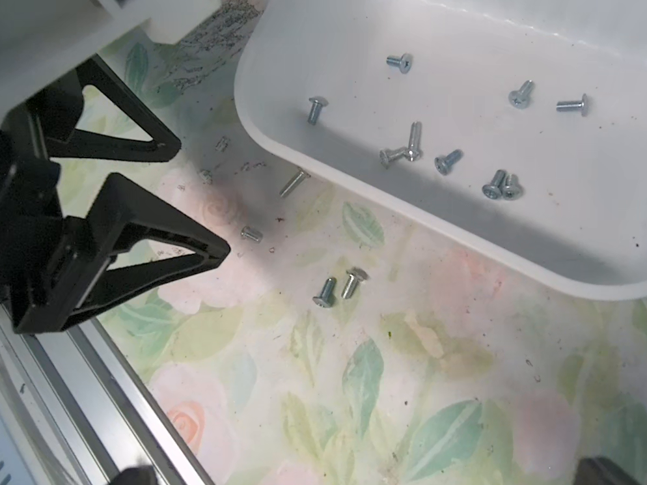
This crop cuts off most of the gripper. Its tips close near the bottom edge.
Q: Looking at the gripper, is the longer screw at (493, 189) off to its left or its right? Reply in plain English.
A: Right, judging by the image.
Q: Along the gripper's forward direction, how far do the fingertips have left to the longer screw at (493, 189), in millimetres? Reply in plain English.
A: 177 millimeters or so.
